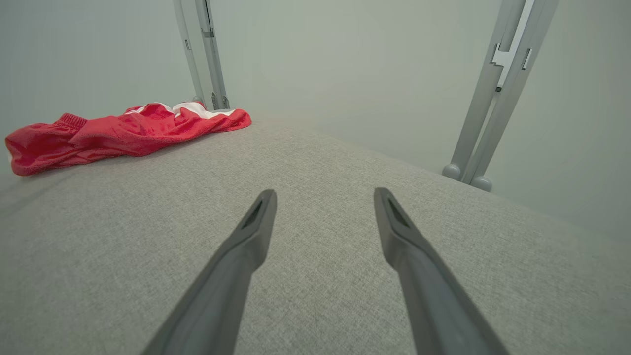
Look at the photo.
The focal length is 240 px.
1. The surface at [328, 31] — depth in m? Answer in a sentence.
From the viewpoint of this photo, the surface at [328, 31] is 0.669 metres away.
2. I want to know how far the frame posts @ [493, 99] is from the camera. Answer in m. Answer in a sentence.
Along the camera's viewing axis, the frame posts @ [493, 99] are 0.483 metres out.
3. which is nearer, the surface at [375, 173] or the surface at [351, 240]
Answer in a sentence.
In the comparison between the surface at [375, 173] and the surface at [351, 240], the closer to the camera is the surface at [351, 240].
4. Estimate the true distance between the surface at [564, 169] and the frame posts @ [493, 99]. Answer in m. Answer in a sentence.
The estimated distance from the frame posts @ [493, 99] to the surface at [564, 169] is 0.184 metres.
